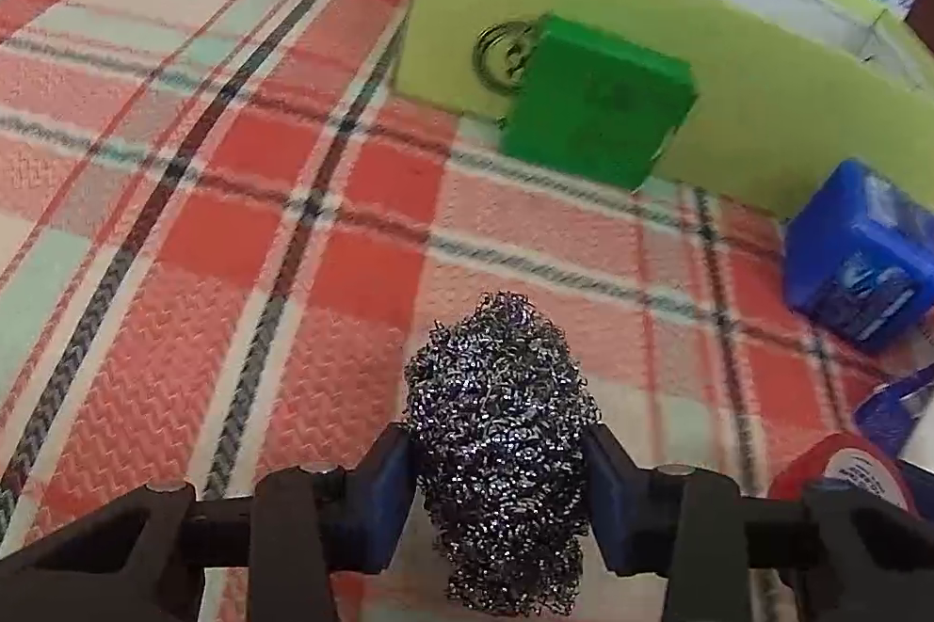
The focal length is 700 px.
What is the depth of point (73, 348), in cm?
16.7
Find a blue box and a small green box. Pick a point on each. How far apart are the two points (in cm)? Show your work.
Blue box: pixel (865, 266), depth ≈ 24.8 cm
Small green box: pixel (599, 105), depth ≈ 26.2 cm
Gap across the image ≈ 12.2 cm
Depth gap = 26.2 - 24.8 = 1.4 cm
Total distance = √(gap across the image² + depth gap²) = √(12.2² + 1.4²) = 12.3 cm
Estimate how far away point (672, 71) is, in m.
0.252
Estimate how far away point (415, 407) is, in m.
0.143
